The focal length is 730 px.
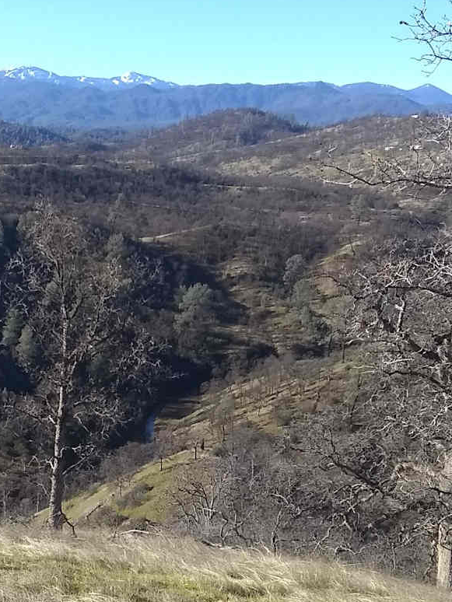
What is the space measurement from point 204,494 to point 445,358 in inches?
933

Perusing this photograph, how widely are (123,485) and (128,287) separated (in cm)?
2912

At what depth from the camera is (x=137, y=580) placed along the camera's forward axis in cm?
844

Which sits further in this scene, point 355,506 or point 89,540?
point 355,506

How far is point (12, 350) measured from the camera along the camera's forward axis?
193ft

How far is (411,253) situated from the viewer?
32.7 feet

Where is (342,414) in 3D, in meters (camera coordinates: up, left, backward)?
(-5.21, -5.26, -33.65)

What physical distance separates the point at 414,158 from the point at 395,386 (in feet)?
21.6

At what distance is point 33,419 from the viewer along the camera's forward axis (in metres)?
18.1

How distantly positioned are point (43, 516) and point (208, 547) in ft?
58.8

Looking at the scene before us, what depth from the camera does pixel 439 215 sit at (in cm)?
3119

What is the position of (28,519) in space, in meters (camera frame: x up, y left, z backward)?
(-7.07, 6.41, -22.58)

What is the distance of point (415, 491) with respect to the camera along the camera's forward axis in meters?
15.1

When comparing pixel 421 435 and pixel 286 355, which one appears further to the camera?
pixel 286 355

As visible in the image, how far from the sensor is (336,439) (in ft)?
66.5

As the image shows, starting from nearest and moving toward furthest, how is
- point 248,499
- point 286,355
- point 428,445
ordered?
1. point 428,445
2. point 248,499
3. point 286,355

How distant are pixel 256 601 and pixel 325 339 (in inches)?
260

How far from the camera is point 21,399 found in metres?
19.6

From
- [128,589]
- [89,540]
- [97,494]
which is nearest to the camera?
[128,589]

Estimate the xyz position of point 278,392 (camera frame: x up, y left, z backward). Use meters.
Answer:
(-8.01, -4.51, -63.71)

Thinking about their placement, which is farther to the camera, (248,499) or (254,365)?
(254,365)

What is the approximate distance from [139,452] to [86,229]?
2398cm

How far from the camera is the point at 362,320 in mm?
9189
